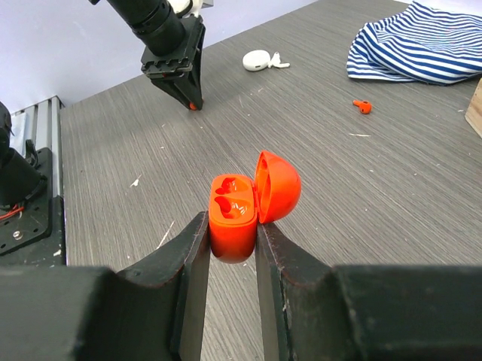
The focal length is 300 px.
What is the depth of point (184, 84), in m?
0.41
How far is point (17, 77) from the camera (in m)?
0.59
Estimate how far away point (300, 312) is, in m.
0.05
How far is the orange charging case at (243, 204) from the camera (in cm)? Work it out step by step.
Real size ≈ 4.6 cm
Edge pixels: (210, 241), (284, 160)
Apparent size = √((284 − 210)² + (241 − 160)²) = 110 px
Distance = focal length × real size ÷ apparent size = 300 × 4.6 ÷ 110 = 12.5 cm
